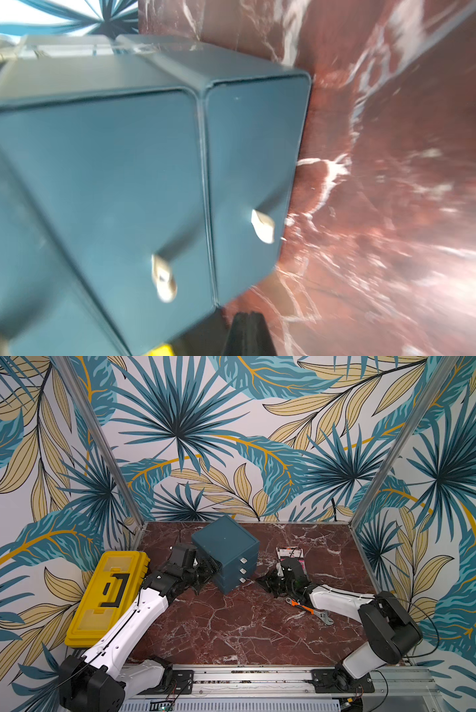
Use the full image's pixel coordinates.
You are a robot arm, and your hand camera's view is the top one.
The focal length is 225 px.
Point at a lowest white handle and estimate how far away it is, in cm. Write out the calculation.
Pixel: (263, 226)
Opposite edges: (262, 239), (263, 213)
Size in the image = √((263 - 262)² + (239 - 213)²) = 26 px
Physical size ≈ 1.9 cm
Depth = focal length · physical size / size in the image = 225 · 1.9 / 26 = 16.4 cm
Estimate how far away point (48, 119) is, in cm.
7.6
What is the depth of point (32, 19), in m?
0.366
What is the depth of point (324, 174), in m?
0.155
